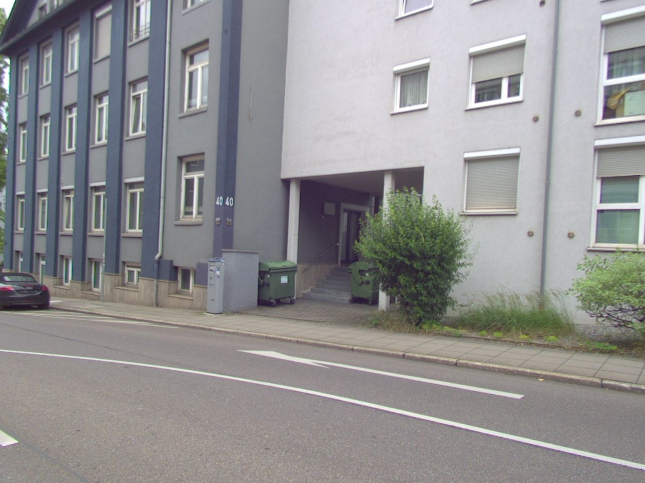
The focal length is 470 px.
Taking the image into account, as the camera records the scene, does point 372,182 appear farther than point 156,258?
Yes

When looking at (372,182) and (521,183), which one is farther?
(372,182)

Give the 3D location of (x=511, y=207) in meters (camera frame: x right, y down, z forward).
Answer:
(4.76, -0.83, 12.34)

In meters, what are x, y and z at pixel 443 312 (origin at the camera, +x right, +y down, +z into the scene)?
(2.76, 1.57, 11.01)

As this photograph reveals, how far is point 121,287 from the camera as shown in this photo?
18.9m

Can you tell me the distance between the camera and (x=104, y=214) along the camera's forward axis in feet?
62.1

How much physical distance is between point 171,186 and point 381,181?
768cm

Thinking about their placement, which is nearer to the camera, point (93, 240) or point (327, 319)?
point (327, 319)

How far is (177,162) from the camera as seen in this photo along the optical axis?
16772 millimetres

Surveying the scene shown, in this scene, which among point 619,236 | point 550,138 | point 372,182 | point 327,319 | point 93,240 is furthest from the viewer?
point 93,240

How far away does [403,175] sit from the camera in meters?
16.4

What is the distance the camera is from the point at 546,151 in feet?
38.4

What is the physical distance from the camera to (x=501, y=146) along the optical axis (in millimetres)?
12364

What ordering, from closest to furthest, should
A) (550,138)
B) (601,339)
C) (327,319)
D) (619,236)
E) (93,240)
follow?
1. (601,339)
2. (619,236)
3. (550,138)
4. (327,319)
5. (93,240)

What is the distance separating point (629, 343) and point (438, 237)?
3.93m

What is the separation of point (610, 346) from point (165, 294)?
13230 millimetres

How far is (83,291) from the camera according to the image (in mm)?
20683

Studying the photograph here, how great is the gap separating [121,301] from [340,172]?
1008 centimetres

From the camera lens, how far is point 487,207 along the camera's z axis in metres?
12.6

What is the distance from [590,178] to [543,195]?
1.00m

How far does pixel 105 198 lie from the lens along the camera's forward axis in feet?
64.1

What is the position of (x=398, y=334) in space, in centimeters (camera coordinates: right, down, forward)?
(167, 201, 1054)

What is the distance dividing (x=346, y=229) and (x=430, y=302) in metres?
10.5
